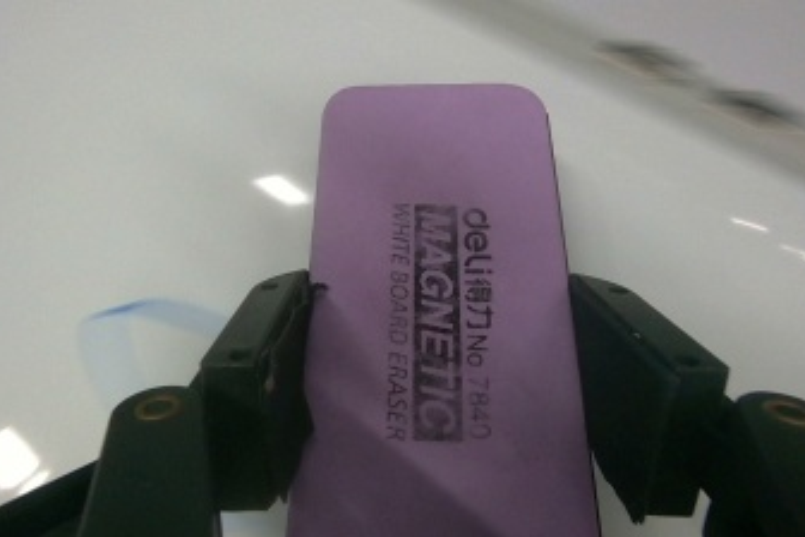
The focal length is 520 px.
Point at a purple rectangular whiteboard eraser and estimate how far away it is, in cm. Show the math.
Position in the image: (444, 487)
Opposite edges: (310, 329), (571, 329)
Span in the image = 571 - 310 = 261 px
Actual span ≈ 4.2 cm
Depth = focal length · actual span / span in the image = 520 · 4.2 / 261 = 8.4 cm
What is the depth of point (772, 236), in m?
0.13
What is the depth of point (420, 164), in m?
0.10
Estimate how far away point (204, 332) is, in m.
0.13
